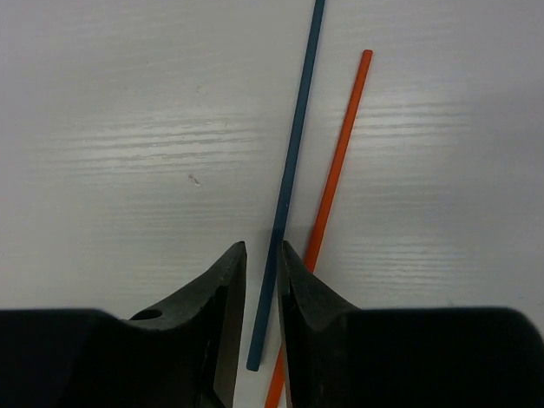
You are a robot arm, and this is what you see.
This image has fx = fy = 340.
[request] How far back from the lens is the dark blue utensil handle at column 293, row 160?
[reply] 16.1 centimetres from the camera.
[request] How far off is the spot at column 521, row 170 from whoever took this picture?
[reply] Its depth is about 15.5 centimetres.
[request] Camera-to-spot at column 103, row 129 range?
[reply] 16.8 centimetres from the camera.
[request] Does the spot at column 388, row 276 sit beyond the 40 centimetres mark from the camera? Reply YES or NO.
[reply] NO
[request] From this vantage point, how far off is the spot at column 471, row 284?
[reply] Roughly 16.5 centimetres.
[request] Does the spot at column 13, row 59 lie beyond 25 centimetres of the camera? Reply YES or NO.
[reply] NO
